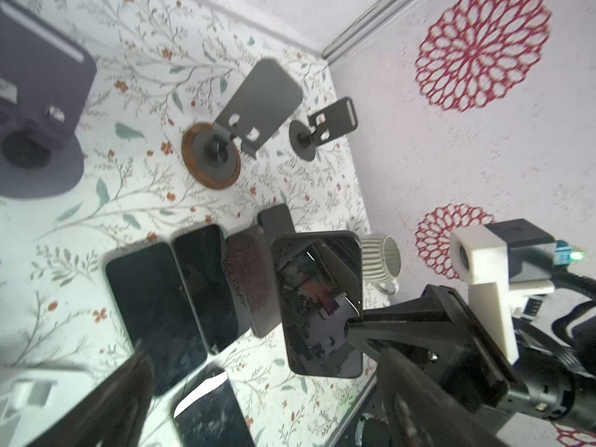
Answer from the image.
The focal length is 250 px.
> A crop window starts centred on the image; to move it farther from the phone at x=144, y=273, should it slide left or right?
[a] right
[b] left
[a] right
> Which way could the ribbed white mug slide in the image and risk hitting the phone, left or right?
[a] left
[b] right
[a] left
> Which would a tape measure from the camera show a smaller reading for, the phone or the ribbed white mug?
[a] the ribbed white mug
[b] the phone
[b] the phone
